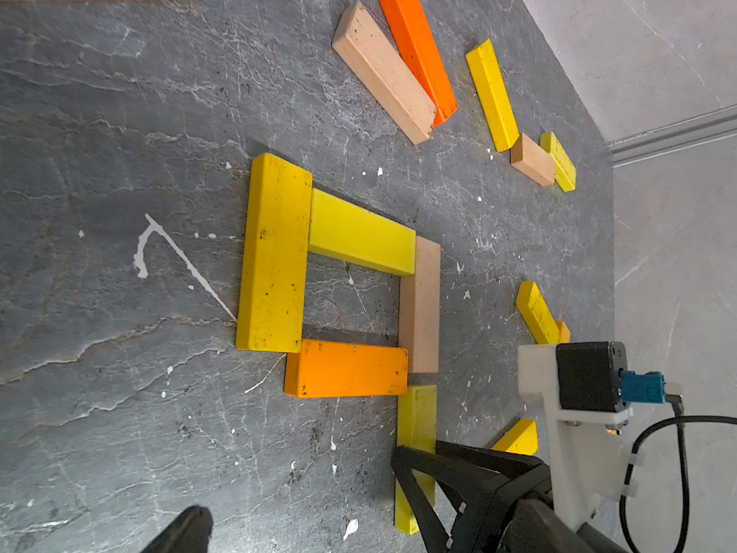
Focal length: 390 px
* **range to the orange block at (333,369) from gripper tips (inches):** 4.6
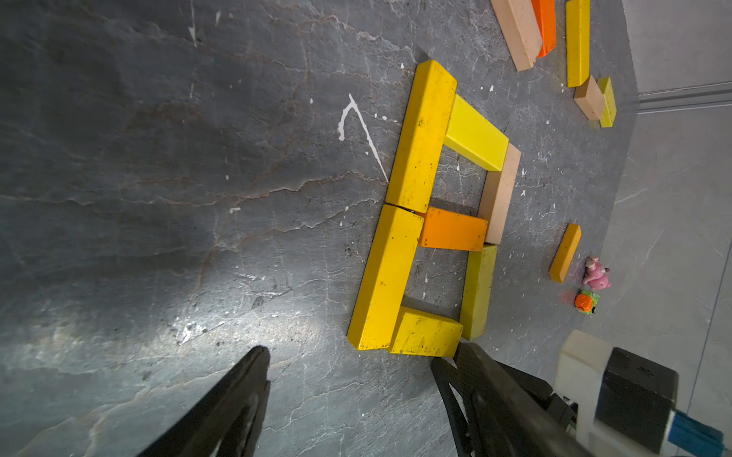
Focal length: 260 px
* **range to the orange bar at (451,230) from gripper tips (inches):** 5.3
